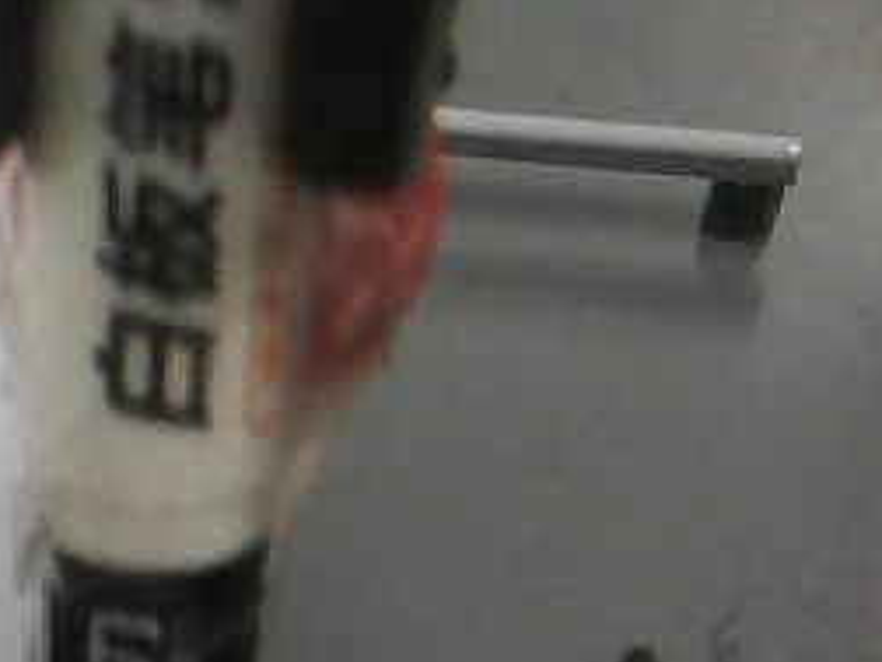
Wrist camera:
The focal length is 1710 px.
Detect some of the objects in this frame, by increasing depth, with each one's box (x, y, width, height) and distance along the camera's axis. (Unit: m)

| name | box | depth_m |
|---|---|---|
| black plastic part | [700, 182, 84, 74] | 1.300 |
| metal rod | [434, 109, 368, 77] | 1.376 |

